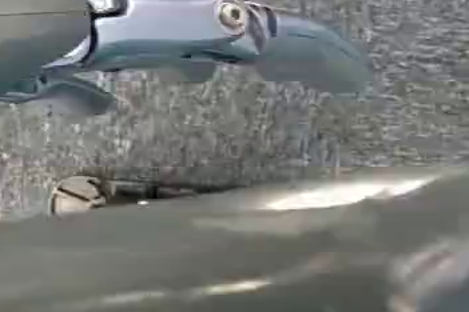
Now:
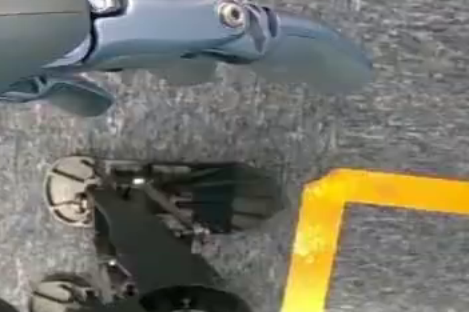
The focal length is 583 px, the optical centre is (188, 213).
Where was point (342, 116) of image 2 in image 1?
[348, 144]
